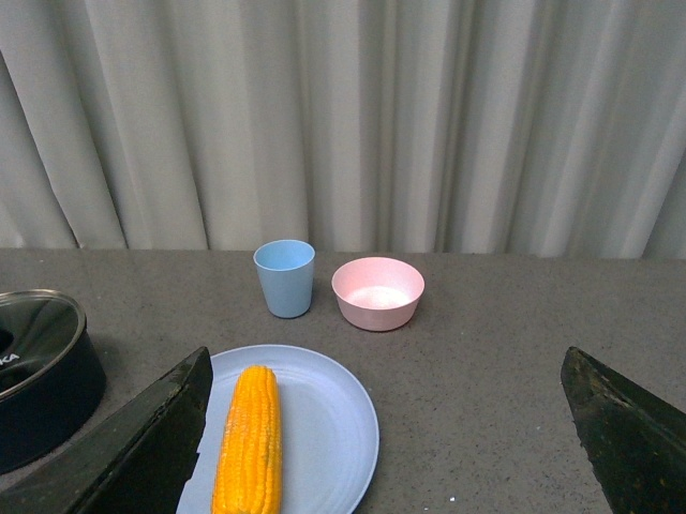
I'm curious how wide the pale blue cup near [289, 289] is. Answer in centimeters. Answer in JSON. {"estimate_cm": 6.5}
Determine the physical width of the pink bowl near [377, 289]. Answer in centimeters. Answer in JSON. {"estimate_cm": 11.4}
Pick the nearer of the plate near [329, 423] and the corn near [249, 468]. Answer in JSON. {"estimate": "corn"}
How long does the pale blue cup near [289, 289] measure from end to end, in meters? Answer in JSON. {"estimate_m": 0.105}
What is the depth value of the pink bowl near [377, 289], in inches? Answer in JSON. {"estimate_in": 24.1}
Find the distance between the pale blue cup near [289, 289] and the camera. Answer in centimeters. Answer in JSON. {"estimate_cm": 53.3}
